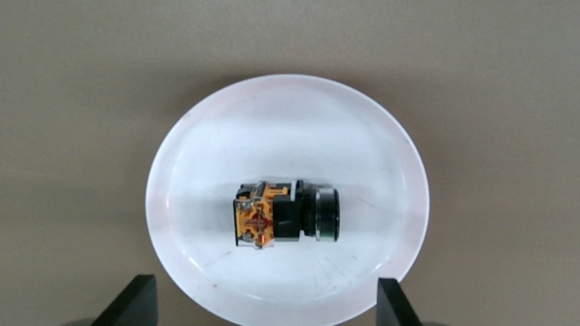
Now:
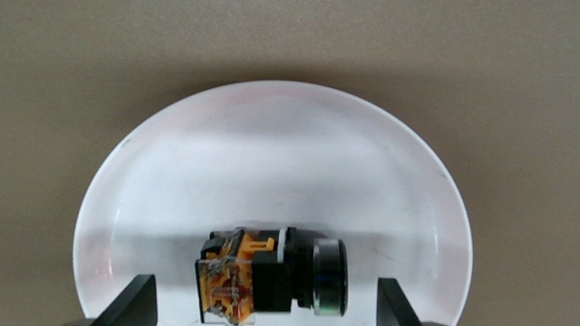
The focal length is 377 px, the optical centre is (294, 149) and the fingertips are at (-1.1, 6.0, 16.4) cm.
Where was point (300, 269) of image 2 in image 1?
[306, 207]
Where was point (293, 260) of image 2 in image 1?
[302, 201]
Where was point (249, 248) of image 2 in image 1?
[270, 194]
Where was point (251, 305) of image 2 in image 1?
[271, 232]
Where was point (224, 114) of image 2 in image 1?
[253, 97]
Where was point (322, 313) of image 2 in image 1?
[321, 240]
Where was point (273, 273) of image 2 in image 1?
[287, 209]
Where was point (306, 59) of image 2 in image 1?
[312, 59]
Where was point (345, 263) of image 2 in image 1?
[338, 204]
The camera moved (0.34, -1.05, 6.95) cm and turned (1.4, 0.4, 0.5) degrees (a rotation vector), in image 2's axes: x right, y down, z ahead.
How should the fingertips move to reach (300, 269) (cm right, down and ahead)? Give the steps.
In image 1: (306, 207)
Lens distortion: small
Corrected for the turn = (306, 207) rotated by (-1.4, -0.4, -0.5) degrees = (304, 216)
Shift in y = 216 - 269 = -53 px
Pixels from centre = 216 - 149 = 67 px
Depth = (focal length · move down - pixels from centre · move ahead) / shift = (377 · (-1.05) - 67 · 6.95) / (-53) = (-395.85 - 465.65) / (-53) = -861.5 / (-53) = 16.3 cm
Right of the camera = (x - centre x) · depth / focal length = (300 - 294) · 16.3 / 377 = 0.3 cm
Down from the camera = (y - centre y) · depth / focal length = (269 - 149) · 16.3 / 377 = 5.2 cm
From the fingertips = (right, down, depth) - fingertips = (0.3, 5.2, 16.3) - (-1.1, 6.0, 16.4) = (1.4, -0.8, -0.1) cm
If I closed now, would that point be between the fingertips? yes
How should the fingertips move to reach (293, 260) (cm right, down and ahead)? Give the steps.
In image 1: (302, 201)
Lens distortion: small
Corrected for the turn = (302, 201) rotated by (-1.4, -0.4, -0.5) degrees = (300, 210)
Shift in y = 210 - 260 = -50 px
Pixels from centre = 210 - 149 = 61 px
Depth = (focal length · move down - pixels from centre · move ahead) / shift = (377 · (-1.05) - 61 · 6.95) / (-50) = (-395.85 - 423.95) / (-50) = -819.8 / (-50) = 16.4 cm
Right of the camera = (x - centre x) · depth / focal length = (293 - 294) · 16.4 / 377 = 0.0 cm
Down from the camera = (y - centre y) · depth / focal length = (260 - 149) · 16.4 / 377 = 4.8 cm
From the fingertips = (right, down, depth) - fingertips = (0.0, 4.8, 16.4) - (-1.1, 6.0, 16.4) = (1.1, -1.2, 0.0) cm
If I closed now, would that point be between the fingertips? maybe
